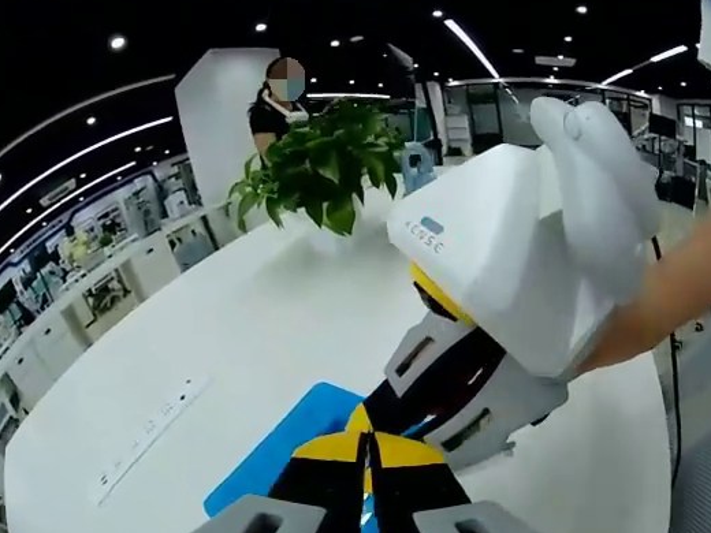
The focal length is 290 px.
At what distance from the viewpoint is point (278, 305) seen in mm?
512

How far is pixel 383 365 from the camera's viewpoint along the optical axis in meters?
0.33

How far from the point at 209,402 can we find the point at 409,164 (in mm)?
599

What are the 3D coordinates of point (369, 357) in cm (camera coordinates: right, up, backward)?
(1.7, -11.2, -34.5)

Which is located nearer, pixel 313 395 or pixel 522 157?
pixel 522 157

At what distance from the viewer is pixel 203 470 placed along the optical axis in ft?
0.74

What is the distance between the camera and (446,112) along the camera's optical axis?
5173 mm

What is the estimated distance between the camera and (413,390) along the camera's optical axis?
0.427ft

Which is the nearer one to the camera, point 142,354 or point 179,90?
point 142,354

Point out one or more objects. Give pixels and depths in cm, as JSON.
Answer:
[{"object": "leafy green potted plant", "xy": [316, 170], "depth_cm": 48.7}]

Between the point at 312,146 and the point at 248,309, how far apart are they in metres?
0.33

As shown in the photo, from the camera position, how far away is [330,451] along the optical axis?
0.269 ft

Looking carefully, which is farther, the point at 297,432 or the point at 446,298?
the point at 297,432

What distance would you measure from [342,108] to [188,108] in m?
3.02

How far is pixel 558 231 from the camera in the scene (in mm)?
55

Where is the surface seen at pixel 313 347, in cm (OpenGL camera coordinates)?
(-5.8, -11.2, -38.6)

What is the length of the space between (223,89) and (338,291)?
272.6 centimetres

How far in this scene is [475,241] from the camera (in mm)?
61
